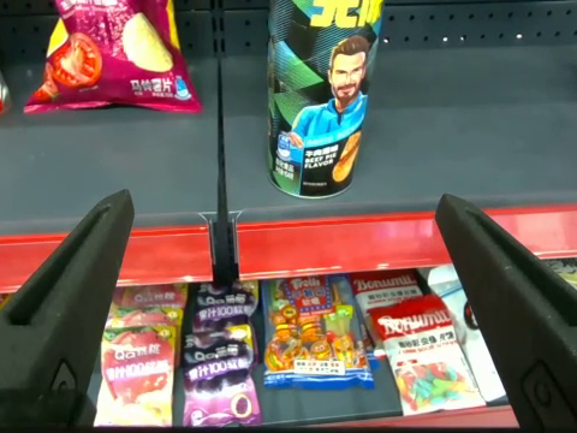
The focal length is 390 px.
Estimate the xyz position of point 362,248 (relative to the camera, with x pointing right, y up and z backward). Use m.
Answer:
(0.050, -0.022, -0.276)

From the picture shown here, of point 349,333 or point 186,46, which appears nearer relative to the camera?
point 186,46

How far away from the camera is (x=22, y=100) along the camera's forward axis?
0.38 meters

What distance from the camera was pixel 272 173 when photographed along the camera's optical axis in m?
0.29

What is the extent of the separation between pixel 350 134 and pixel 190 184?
0.12 meters

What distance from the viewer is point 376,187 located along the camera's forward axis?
29.5cm

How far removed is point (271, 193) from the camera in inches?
11.10

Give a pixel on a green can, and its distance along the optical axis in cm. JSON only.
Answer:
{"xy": [325, 108], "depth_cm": 23.5}

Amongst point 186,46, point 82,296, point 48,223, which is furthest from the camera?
point 186,46

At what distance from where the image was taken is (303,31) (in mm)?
209

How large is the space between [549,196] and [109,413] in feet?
1.87

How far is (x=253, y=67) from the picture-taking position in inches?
17.72

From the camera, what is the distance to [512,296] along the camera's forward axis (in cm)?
9.2

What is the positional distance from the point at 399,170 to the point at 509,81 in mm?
234

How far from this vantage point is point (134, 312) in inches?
24.78

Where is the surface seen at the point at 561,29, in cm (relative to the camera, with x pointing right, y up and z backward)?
(34.5, 23.7, -52.7)

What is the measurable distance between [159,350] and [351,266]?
0.42 metres

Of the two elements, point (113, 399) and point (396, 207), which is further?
point (113, 399)
